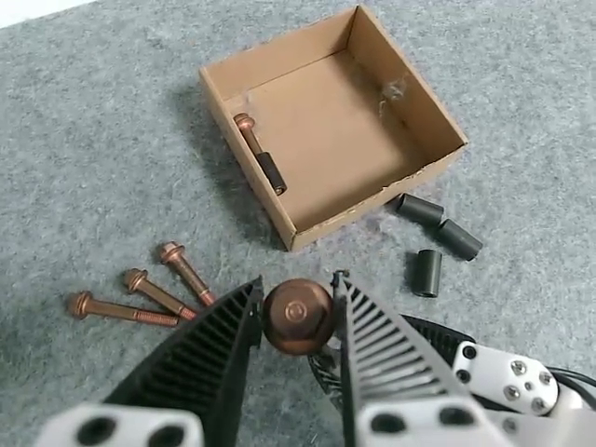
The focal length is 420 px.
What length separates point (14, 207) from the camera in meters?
0.331

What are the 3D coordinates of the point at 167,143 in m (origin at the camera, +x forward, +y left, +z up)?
(0.359, 0.112, 0.066)

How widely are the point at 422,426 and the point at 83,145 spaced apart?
1.180 feet

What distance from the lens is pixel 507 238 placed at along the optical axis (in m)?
0.349

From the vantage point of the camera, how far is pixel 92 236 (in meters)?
0.327

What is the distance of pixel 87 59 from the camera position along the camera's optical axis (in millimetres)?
384

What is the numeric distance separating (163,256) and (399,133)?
0.225 meters

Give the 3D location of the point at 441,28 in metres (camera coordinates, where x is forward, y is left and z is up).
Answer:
(0.422, -0.144, 0.193)

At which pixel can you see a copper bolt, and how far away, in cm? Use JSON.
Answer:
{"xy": [296, 314], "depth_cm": 12.2}

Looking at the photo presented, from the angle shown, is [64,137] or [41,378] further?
[64,137]

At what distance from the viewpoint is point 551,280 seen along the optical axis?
1.114 feet

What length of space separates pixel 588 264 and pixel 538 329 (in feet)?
0.244

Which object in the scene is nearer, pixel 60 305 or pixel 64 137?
pixel 60 305

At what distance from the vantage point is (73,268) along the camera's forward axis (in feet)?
1.038

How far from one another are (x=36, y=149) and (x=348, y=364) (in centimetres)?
35.6

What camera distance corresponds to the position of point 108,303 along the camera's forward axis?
0.304m

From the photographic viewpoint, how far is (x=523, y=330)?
0.325 meters

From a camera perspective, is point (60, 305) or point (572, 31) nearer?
point (60, 305)
